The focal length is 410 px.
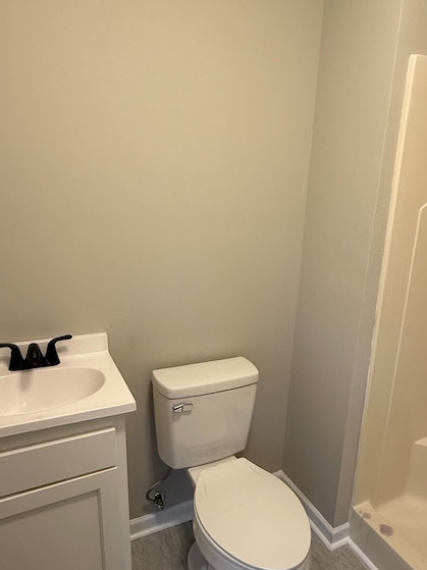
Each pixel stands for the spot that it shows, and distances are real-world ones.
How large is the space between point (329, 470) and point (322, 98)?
1499 mm

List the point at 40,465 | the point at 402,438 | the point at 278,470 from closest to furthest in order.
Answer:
the point at 40,465, the point at 402,438, the point at 278,470

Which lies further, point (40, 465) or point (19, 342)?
point (19, 342)

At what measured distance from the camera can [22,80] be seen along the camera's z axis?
4.11 feet

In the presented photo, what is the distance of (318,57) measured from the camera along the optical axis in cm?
160

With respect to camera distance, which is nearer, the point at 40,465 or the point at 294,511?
the point at 40,465

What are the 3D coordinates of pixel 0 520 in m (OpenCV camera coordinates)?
(-0.54, 0.61, 1.06)

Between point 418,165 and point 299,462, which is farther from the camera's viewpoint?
point 299,462

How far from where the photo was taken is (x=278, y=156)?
1.63 meters

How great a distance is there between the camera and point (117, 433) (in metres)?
1.16

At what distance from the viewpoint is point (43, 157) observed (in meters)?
1.32

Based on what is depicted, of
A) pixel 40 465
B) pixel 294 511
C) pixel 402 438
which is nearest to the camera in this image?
pixel 40 465

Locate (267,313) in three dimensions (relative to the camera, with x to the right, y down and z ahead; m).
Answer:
(0.24, 0.13, 1.79)

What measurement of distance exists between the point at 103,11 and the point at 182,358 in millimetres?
1193

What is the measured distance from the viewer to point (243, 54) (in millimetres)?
1480

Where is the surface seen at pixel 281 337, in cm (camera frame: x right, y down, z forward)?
(31, 24, 185)

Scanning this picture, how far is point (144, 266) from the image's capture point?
4.98 ft

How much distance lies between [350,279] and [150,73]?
980 mm

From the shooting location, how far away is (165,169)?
147cm

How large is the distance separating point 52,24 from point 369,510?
2080mm

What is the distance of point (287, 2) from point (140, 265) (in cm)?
108

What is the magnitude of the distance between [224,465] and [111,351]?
607mm

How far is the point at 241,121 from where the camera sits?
153 centimetres
